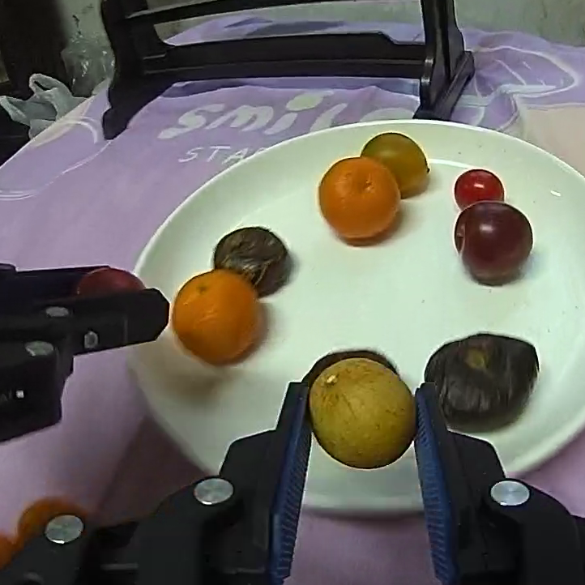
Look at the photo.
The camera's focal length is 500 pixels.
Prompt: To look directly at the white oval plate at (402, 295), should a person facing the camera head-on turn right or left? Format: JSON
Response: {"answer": "left"}

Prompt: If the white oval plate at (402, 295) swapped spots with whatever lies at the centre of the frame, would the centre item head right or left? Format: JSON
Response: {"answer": "right"}

